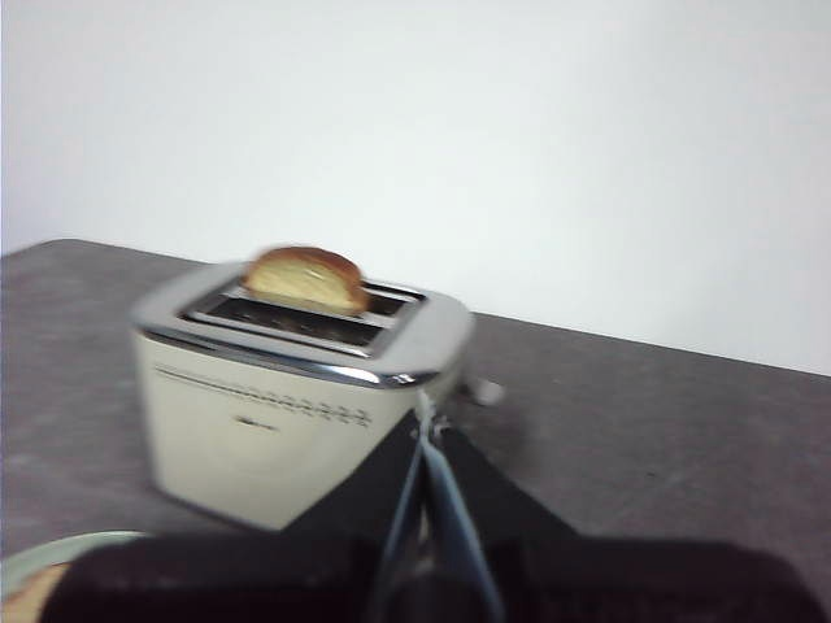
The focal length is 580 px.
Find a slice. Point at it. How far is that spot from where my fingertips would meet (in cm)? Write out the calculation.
Where the fingertips would meet: at (425, 422), depth ≈ 13.4 cm
Slice: at (305, 278), depth ≈ 45.6 cm
Forward = object depth − fingertip depth = 45.6 − 13.4 = 32.2 cm
Right of the fingertips ≈ -9.4 cm
Down from the fingertips ≈ -5.0 cm
Total distance = √(forward² + right² + down²) = √(32.2² + (-9.4)² + (-5.0)²) = 33.9 cm
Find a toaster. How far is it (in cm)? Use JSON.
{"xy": [279, 391], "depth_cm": 40.2}
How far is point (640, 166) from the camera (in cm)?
72.2
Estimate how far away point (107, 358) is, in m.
0.702
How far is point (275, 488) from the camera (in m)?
0.445
